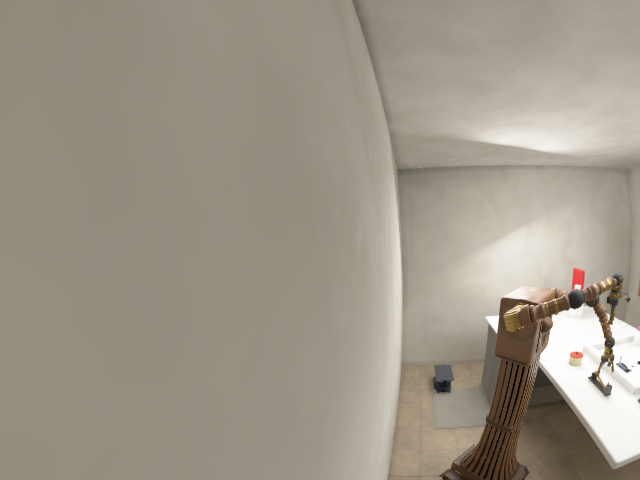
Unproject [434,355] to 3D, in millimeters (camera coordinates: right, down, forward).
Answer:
(1537, 1550, 3433)

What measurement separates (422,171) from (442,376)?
2.466 meters

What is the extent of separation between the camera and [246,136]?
125 millimetres

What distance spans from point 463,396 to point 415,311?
127.1cm

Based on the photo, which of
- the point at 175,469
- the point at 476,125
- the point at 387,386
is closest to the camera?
the point at 175,469

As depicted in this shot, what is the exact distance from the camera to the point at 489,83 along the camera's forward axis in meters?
1.079

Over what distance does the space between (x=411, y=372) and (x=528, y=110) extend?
3.218 meters

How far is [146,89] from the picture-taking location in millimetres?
67

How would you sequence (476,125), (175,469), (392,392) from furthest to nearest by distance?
(476,125) → (392,392) → (175,469)

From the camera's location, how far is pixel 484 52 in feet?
2.717

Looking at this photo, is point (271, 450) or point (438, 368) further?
point (438, 368)

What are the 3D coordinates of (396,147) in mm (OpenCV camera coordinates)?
(673, -814, 2378)

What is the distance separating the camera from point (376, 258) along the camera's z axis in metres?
0.620

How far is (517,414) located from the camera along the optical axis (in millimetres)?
1168

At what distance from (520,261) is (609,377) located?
2.163 meters

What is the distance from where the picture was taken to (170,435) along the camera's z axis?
0.222ft

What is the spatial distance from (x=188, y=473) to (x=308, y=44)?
303 mm

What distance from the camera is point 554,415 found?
5.805 feet

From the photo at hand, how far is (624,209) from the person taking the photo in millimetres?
2425

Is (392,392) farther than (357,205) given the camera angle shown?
Yes

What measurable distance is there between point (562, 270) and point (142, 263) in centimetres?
429.7

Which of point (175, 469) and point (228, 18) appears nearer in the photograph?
point (175, 469)

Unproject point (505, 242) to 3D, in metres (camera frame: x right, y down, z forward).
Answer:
(2.327, 0.031, 3.086)
